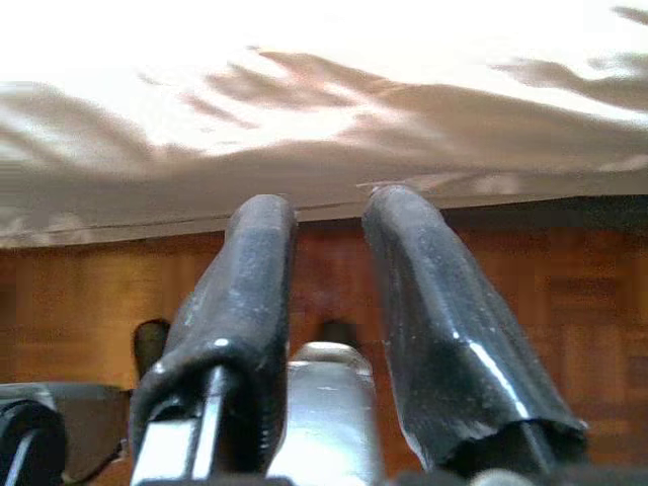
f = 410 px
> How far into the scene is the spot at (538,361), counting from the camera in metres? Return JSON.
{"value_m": 0.064}
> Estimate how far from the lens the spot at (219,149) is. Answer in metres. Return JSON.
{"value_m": 0.269}
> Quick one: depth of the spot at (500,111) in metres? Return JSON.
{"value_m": 0.263}
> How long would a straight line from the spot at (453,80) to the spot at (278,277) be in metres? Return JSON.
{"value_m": 0.236}
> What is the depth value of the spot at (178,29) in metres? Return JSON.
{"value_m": 0.249}
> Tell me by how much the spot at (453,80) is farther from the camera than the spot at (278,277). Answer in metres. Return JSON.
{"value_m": 0.191}
